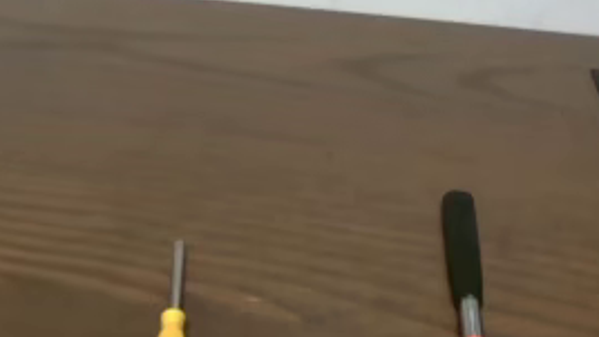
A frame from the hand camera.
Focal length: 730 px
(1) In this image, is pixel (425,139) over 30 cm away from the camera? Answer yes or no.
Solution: Yes.
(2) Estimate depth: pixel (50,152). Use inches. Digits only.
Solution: 17.2
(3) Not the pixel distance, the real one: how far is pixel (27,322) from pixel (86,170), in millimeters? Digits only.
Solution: 116
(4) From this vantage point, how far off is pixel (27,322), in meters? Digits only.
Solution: 0.327
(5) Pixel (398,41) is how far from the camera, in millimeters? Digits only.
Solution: 573
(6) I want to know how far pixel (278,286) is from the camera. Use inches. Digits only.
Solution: 13.8
